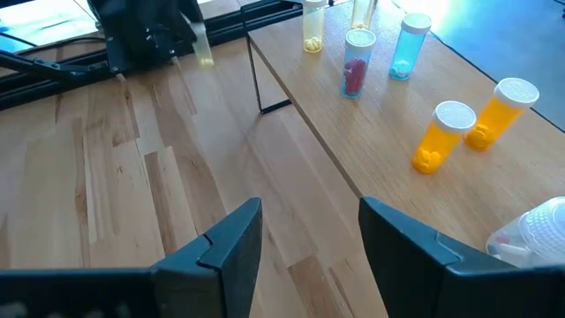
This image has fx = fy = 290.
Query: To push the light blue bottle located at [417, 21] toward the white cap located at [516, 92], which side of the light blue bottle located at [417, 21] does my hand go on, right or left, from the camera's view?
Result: Left.
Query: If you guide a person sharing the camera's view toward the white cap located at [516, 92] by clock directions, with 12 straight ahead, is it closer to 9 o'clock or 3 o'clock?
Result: 3 o'clock.
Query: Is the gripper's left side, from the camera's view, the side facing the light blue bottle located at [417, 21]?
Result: No.
